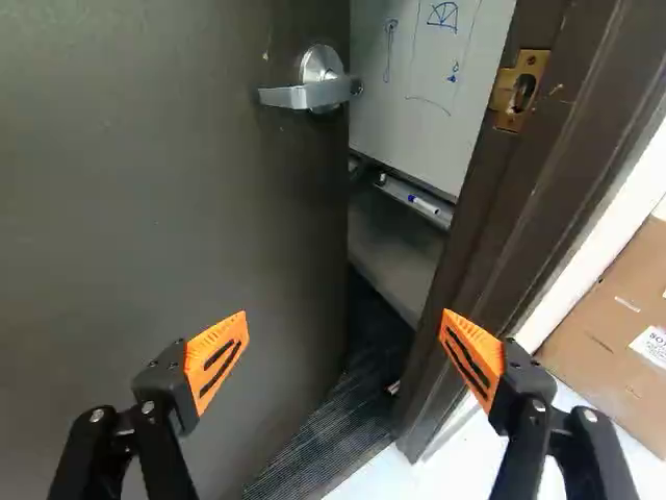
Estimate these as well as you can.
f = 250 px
Q: If you measured from the camera, would the spot at pixel (297, 185) or the spot at pixel (535, 211) be closer?
A: the spot at pixel (535, 211)
Q: If you measured from the camera, would the spot at pixel (412, 129) or the spot at pixel (488, 267) be closer?
A: the spot at pixel (488, 267)
Q: If you measured from the camera, would the spot at pixel (248, 114) or the spot at pixel (574, 429) be closer?
A: the spot at pixel (574, 429)
Q: Tell me the distance from the viewpoint to the spot at pixel (297, 94). [cm] Roughly is fine. Spell it out.
A: twenty-eight centimetres
Q: How far is the spot at pixel (535, 211) to the spot at pixel (412, 129) in cm? Roughly is fine. Spell it out.
A: fifty-eight centimetres
